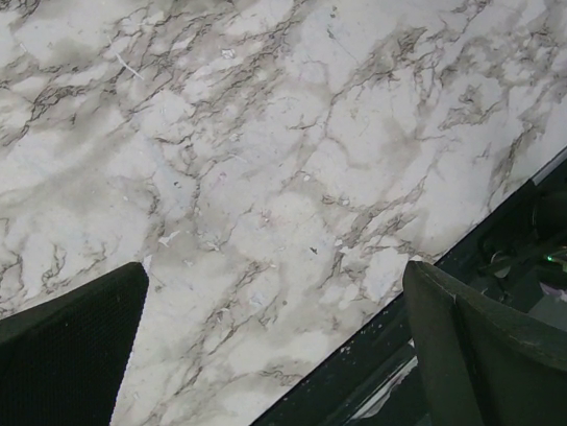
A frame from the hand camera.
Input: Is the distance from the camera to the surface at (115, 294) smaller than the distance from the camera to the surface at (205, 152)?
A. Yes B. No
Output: A.
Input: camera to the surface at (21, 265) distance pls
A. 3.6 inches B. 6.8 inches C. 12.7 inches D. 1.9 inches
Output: C.
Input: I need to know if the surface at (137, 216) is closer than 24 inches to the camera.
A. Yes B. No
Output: A.
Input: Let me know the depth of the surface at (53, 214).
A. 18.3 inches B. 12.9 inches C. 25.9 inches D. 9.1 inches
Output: B.
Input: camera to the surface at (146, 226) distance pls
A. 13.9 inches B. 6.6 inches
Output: A.
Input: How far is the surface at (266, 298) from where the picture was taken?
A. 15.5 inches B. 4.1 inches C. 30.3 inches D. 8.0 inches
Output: A.
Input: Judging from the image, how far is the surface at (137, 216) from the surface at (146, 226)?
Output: 0.4 inches
